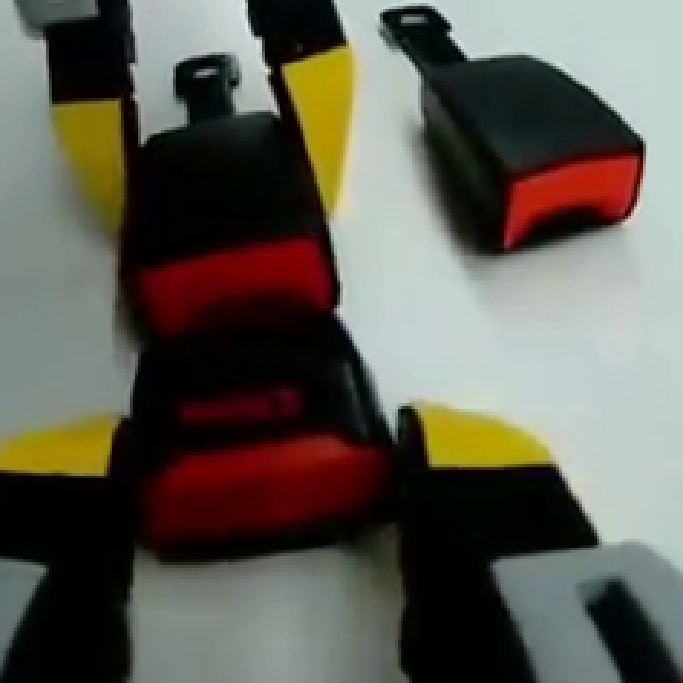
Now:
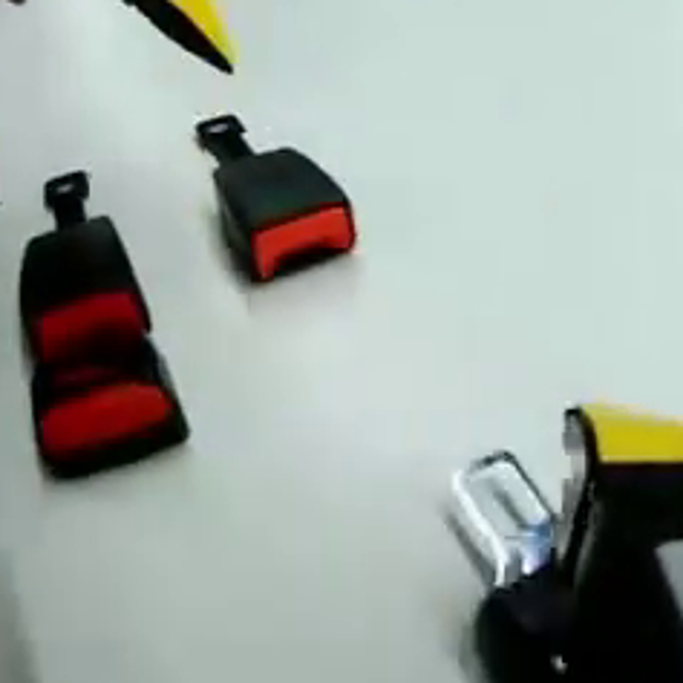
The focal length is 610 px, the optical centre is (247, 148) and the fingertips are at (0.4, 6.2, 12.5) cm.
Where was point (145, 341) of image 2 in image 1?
[335, 322]
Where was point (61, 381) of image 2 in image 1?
[207, 410]
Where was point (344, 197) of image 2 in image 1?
[635, 142]
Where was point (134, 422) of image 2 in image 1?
[325, 493]
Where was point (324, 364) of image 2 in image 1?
[599, 391]
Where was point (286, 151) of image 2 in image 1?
[525, 60]
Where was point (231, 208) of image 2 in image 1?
[466, 137]
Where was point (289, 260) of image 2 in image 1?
[544, 224]
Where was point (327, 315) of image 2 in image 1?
[594, 313]
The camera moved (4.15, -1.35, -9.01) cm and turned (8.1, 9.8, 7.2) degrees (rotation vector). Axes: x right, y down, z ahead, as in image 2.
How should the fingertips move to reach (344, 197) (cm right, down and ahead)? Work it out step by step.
Match in image 1: (635, 142)
Lens distortion: too large to triangulate
Depth ≈ 25.1 cm
Right of the camera = (x − centre x) × depth ÷ focal length = (344 − 247) × 25.1 ÷ 610 = 4.0 cm
Down from the camera = (y − centre y) × depth ÷ focal length = (197 − 148) × 25.1 ÷ 610 = 2.0 cm
From the fingertips = (right, down, depth) − fingertips = (4.0, 2.0, 25.1) − (0.4, 6.2, 12.5) = (3.6, -4.2, 12.6) cm
Would the fingertips close on that exact spot? no
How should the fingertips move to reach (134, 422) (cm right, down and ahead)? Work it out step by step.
Match in image 1: (325, 493)
Lens distortion: noticeable, but triangulation still works here
Corrected for the turn = (325, 493) rotated by (-8.1, -9.8, -7.2) degrees = (275, 604)
Disparity in y = 604 − 422 = 182 px
Pixels from centre = 604 − 148 = 456 px
Depth = (focal length × move down − pixels from centre × move ahead) ÷ disparity = (610 × (-1.35) − 456 × (-9.01)) ÷ 182 = (-823.5 − (-4108.56)) ÷ 182 = 3285.06 ÷ 182 = 18.0 cm
Right of the camera ≈ -3.7 cm
Down from the camera ≈ 8.9 cm
From the fingertips = (right, down, depth) − fingertips = (-3.7, 8.9, 18.0) − (0.4, 6.2, 12.5) = (-4.1, 2.7, 5.5) cm
Would the fingertips close on that exact spot? no
